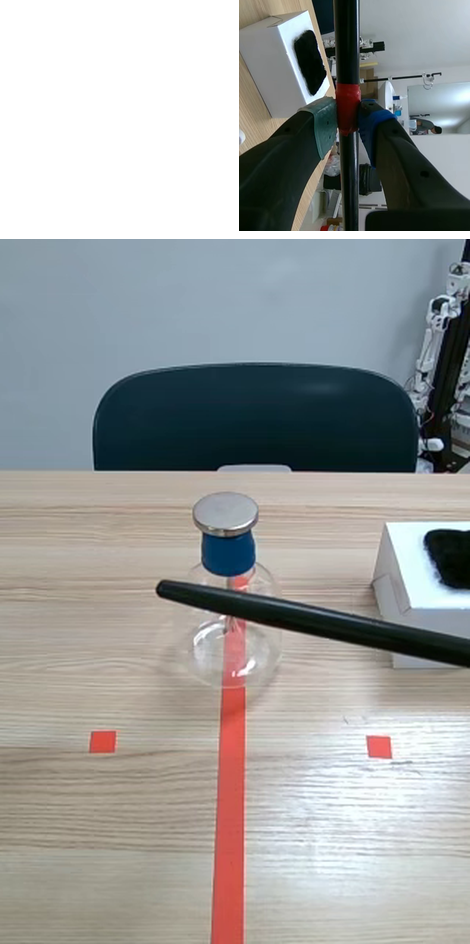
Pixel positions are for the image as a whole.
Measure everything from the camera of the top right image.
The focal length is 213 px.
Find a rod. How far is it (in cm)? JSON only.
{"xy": [346, 31], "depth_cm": 9.9}
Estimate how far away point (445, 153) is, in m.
2.46
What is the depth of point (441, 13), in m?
1.84
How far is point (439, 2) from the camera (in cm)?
173.5
